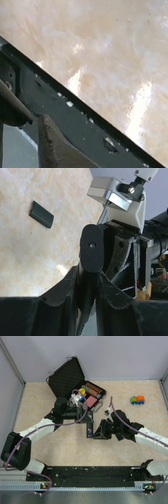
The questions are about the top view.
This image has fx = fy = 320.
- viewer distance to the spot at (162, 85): 269mm.
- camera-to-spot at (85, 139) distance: 371mm.
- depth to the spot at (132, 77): 288mm.
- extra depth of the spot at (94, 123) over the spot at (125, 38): 72mm.
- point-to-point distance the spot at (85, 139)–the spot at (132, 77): 115mm.
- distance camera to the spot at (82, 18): 306mm.
